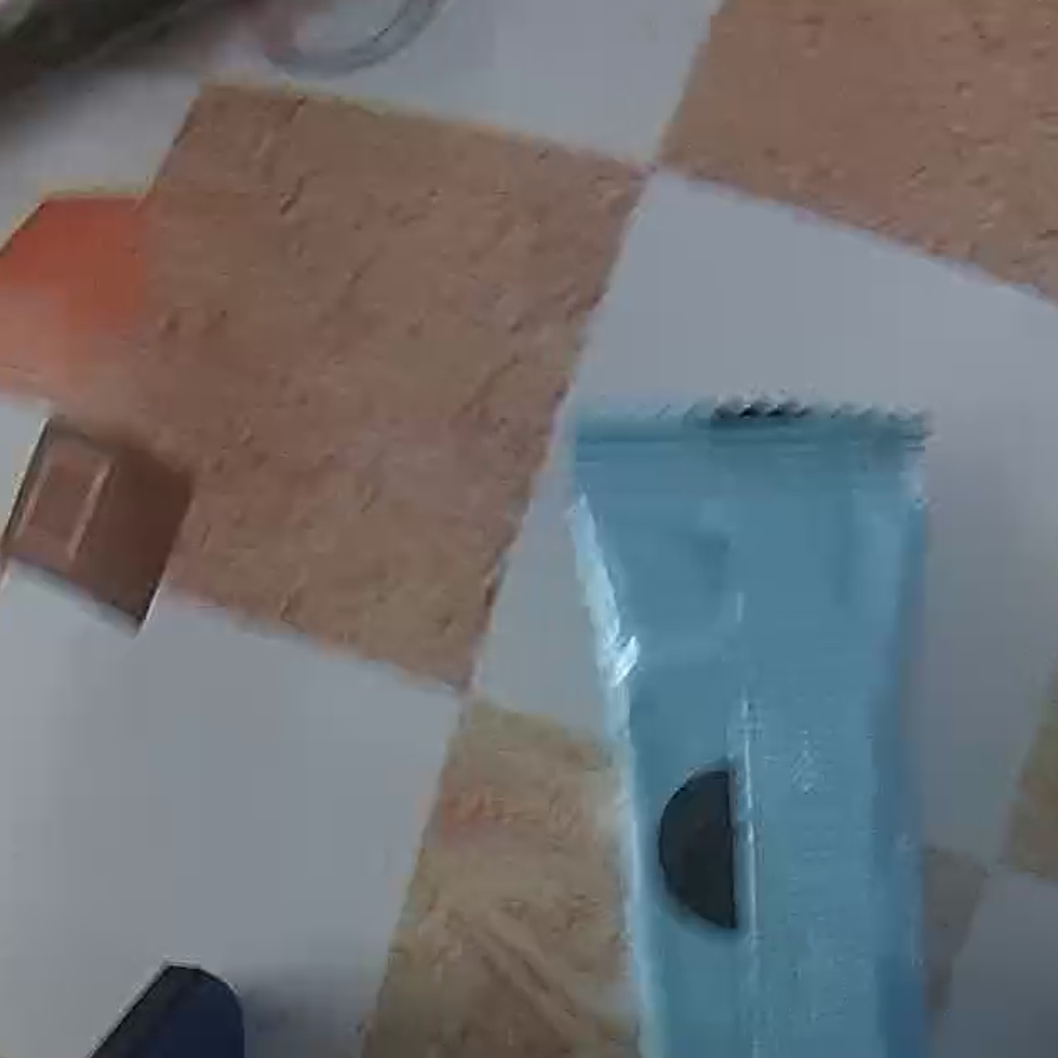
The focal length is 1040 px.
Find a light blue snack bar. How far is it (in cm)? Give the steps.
Position in the image: (744, 543)
Edges: (629, 859), (918, 852)
Apparent size = sqrt((918 - 629)^2 + (859 - 852)^2) = 289 px
Physical size ≈ 2.7 cm
Depth = focal length * physical size / apparent size = 1040 * 2.7 / 289 = 9.7 cm
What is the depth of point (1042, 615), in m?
0.112
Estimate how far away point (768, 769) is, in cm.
9.3
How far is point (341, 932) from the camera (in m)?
0.110
